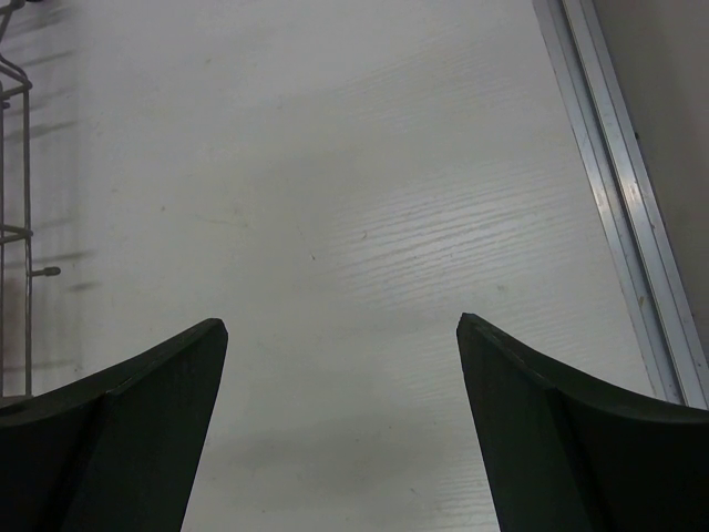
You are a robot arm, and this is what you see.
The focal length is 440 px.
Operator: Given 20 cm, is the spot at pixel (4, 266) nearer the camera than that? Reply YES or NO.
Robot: NO
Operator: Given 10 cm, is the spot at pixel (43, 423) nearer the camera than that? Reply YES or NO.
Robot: YES
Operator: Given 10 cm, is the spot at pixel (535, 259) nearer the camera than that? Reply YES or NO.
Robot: NO
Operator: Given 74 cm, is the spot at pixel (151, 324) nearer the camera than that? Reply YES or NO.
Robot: YES
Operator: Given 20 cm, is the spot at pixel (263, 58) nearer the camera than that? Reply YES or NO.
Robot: NO
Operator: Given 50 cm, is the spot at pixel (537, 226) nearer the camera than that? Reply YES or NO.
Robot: YES
